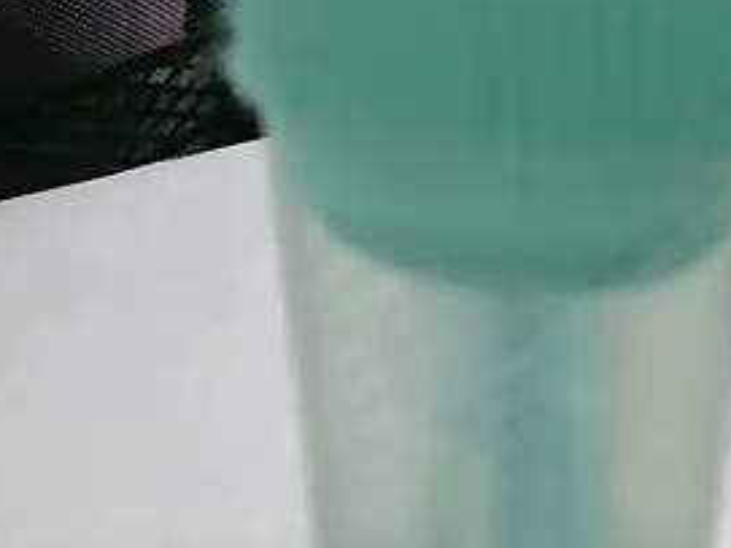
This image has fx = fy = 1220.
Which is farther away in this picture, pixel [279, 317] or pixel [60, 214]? pixel [60, 214]
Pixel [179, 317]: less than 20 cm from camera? no
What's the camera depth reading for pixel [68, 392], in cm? roughly 36.0 cm
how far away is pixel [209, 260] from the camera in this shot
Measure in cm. roughly 41.5 cm
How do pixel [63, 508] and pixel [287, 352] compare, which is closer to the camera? pixel [63, 508]
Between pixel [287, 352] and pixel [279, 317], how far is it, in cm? roughly 1.9 cm
